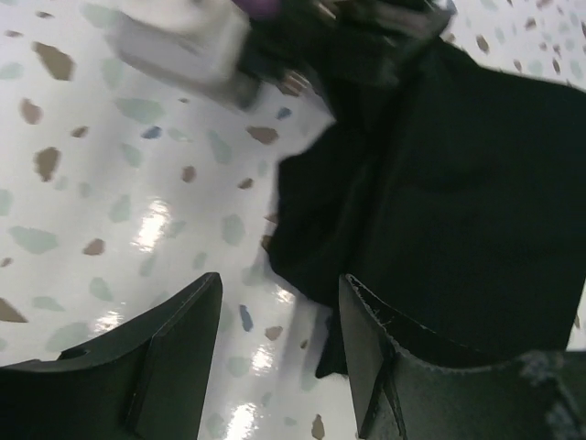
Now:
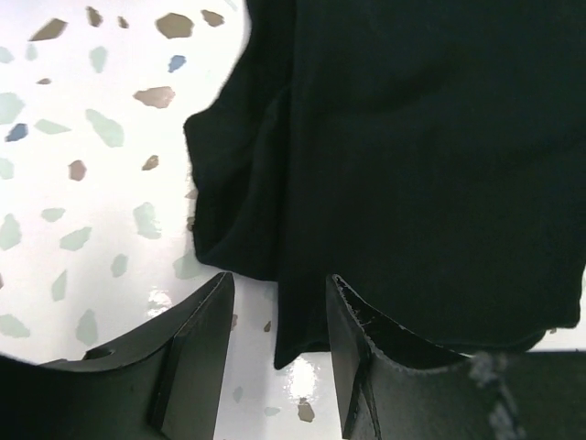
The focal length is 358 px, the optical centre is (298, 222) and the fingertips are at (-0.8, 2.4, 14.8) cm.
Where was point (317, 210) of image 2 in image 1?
[379, 254]
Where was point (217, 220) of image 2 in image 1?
[290, 243]
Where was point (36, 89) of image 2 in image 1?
[176, 104]
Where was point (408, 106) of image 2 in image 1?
[457, 195]
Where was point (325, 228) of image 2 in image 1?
[382, 270]
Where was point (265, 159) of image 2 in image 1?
[354, 205]
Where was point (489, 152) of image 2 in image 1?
[509, 245]
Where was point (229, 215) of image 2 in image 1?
[299, 242]
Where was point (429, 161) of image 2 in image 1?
[464, 240]
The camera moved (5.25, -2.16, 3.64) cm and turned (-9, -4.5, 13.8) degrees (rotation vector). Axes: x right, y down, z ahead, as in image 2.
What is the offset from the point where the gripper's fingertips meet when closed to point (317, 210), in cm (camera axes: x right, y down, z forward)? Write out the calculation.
Match in image 1: (379, 254)
Lens distortion: small
With the camera's turn undone = (379, 254) rotated by (9, 4.5, -13.8) degrees = (408, 174)
Shift in x = 408 - 317 = 91 px
Pixels from centre = 408 - 298 = 110 px
Depth = (focal length × move right - pixels from centre × move ahead) / shift = (358 × 5.25 - 110 × 3.64) / 91 = (1879.5 - 400.4) / 91 = 1479.1 / 91 = 16.3 cm
Right of the camera = (x - centre x) × depth / focal length = (317 - 298) × 16.3 / 358 = 0.9 cm
Down from the camera = (y - centre y) × depth / focal length = (210 - 222) × 16.3 / 358 = -0.5 cm
From the fingertips = (right, down, depth) - fingertips = (0.9, -0.5, 16.3) - (-0.8, 2.4, 14.8) = (1.7, -2.9, 1.5) cm
If I closed now, would that point be between the fingertips? no
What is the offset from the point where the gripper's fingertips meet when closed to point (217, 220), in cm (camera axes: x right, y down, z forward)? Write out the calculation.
Match in image 1: (290, 243)
Lens distortion: small
With the camera's turn undone = (290, 243) rotated by (9, 4.5, -13.8) degrees = (316, 185)
Shift in x = 316 - 217 = 99 px
Pixels from centre = 316 - 298 = 18 px
Depth = (focal length × move right - pixels from centre × move ahead) / shift = (358 × 5.25 - 18 × 3.64) / 99 = (1879.5 - 65.52) / 99 = 1813.98 / 99 = 18.3 cm
Right of the camera = (x - centre x) × depth / focal length = (217 - 298) × 18.3 / 358 = -4.1 cm
Down from the camera = (y - centre y) × depth / focal length = (220 - 222) × 18.3 / 358 = -0.1 cm
From the fingertips = (right, down, depth) - fingertips = (-4.1, -0.1, 18.3) - (-0.8, 2.4, 14.8) = (-3.3, -2.5, 3.5) cm
If I closed now, would that point be between the fingertips? no
